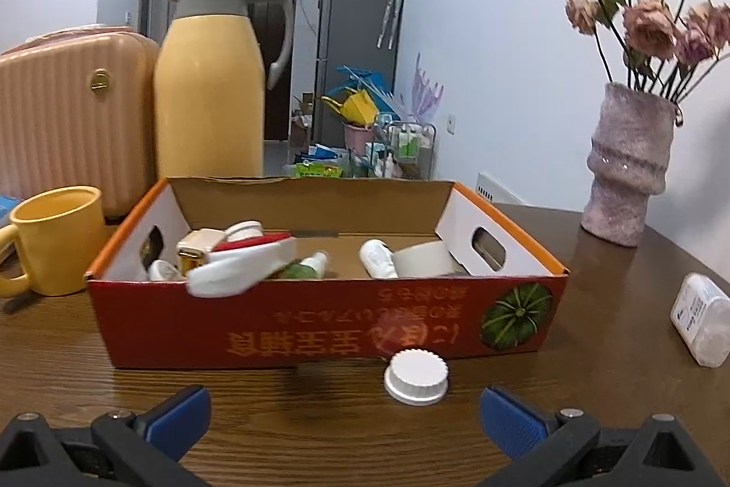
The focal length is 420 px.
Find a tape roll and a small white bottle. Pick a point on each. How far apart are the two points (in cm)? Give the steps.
Tape roll: pixel (422, 260), depth ≈ 30.9 cm
Small white bottle: pixel (705, 316), depth ≈ 29.5 cm
Difference in the image plane ≈ 29.1 cm
Depth difference = 30.9 − 29.5 = 1.4 cm
Total distance = √(difference in the image plane² + depth difference²) = √(29.1² + 1.4²) = 29.1 cm
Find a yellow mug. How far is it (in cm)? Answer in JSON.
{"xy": [57, 229], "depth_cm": 30.1}
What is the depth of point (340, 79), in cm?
271.2
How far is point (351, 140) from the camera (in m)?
2.699
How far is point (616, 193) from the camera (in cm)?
53.7
